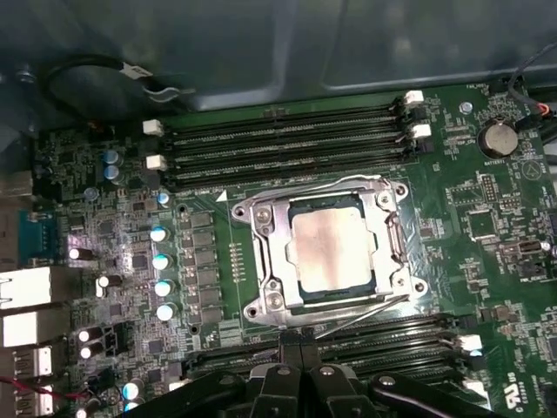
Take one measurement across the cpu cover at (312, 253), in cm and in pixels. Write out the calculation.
Actual size ≈ 8.3 cm
Endpoints: (256, 264), (402, 237)
Size in pixels = √((402 − 256)² + (264 − 237)²) = 148 px
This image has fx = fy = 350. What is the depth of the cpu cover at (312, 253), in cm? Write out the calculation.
Depth = focal length × actual size ÷ size in pixels = 350 × 8.3 ÷ 148 = 19.6 cm
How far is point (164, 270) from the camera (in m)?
0.189
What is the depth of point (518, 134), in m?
0.212
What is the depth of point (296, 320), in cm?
18.6
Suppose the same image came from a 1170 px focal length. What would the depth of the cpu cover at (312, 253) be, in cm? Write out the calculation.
Depth = focal length × actual size ÷ size in pixels = 1170 × 8.3 ÷ 148 = 65.6 cm
